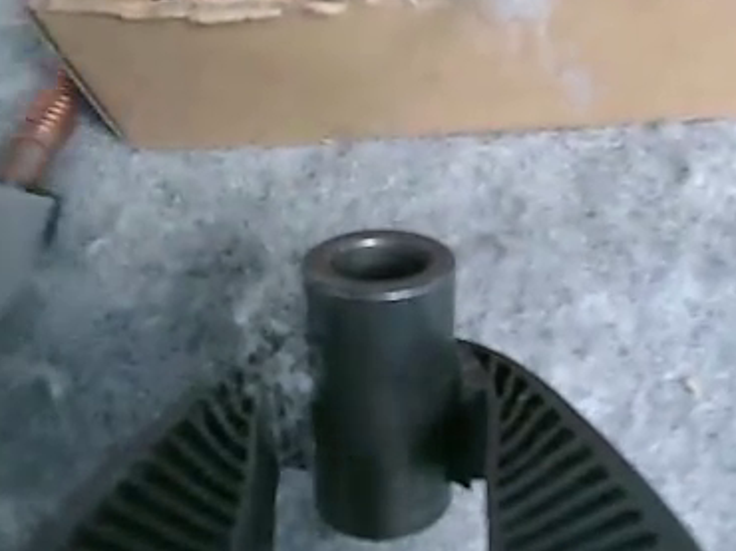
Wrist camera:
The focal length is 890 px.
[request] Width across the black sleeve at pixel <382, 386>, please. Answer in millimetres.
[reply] approximately 18 millimetres
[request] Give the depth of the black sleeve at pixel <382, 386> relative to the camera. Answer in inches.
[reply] approximately 4.1 inches
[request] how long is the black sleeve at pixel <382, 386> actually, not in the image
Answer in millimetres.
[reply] approximately 39 millimetres
